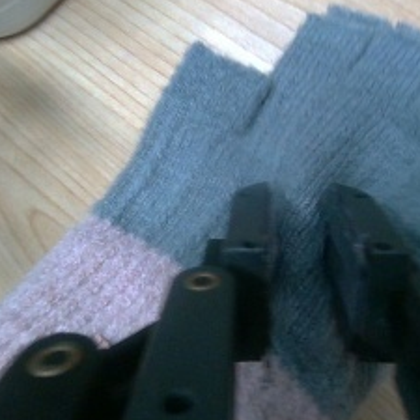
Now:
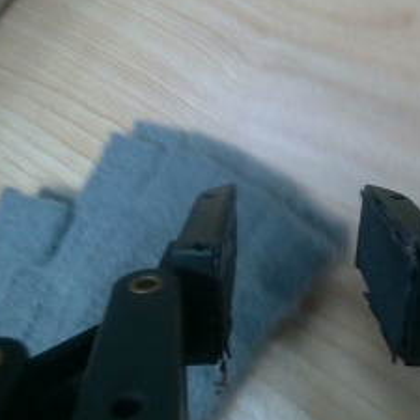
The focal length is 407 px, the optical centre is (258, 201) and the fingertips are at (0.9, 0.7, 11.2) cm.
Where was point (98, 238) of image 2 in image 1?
[302, 108]
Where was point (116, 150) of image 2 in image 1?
[315, 28]
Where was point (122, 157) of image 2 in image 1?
[323, 35]
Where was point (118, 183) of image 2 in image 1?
[320, 60]
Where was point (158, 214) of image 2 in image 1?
[369, 94]
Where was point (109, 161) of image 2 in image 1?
[306, 39]
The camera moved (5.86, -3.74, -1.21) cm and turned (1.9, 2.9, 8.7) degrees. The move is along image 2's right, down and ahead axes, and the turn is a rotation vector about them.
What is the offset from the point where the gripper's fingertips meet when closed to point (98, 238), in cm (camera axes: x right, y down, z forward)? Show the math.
Same point in image 1: (302, 108)
Lens distortion: small
With the camera's turn undone = (302, 108) rotated by (-1.9, -2.9, -8.7) degrees = (268, 118)
Disparity in x = 268 - 98 = 170 px
Pixels from centre = 268 - 258 = 10 px
Depth = (focal length * move right - pixels from centre * move ahead) / disparity = (407 * 5.86 - 10 * (-1.21)) / 170 = (2385.02 - (-12.1)) / 170 = 2397.12 / 170 = 14.1 cm
Right of the camera = (x - centre x) * depth / focal length = (98 - 258) * 14.1 / 407 = -5.5 cm
Down from the camera = (y - centre y) * depth / focal length = (238 - 201) * 14.1 / 407 = 1.3 cm
From the fingertips = (right, down, depth) - fingertips = (-5.5, 1.3, 14.1) - (0.9, 0.7, 11.2) = (-6.4, 0.6, 2.9) cm
Between the fingers? no
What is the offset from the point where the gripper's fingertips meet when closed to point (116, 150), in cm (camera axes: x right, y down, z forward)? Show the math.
Same point in image 1: (315, 28)
Lens distortion: small
With the camera's turn undone = (315, 28) rotated by (-1.9, -2.9, -8.7) degrees = (268, 39)
Disparity in x = 268 - 116 = 152 px
Pixels from centre = 268 - 258 = 10 px
Depth = (focal length * move right - pixels from centre * move ahead) / disparity = (407 * 5.86 - 10 * (-1.21)) / 152 = (2385.02 - (-12.1)) / 152 = 2397.12 / 152 = 15.8 cm
Right of the camera = (x - centre x) * depth / focal length = (116 - 258) * 15.8 / 407 = -5.5 cm
Down from the camera = (y - centre y) * depth / focal length = (150 - 201) * 15.8 / 407 = -2.0 cm
From the fingertips = (right, down, depth) - fingertips = (-5.5, -2.0, 15.8) - (0.9, 0.7, 11.2) = (-6.4, -2.7, 4.6) cm
Between the fingers? no
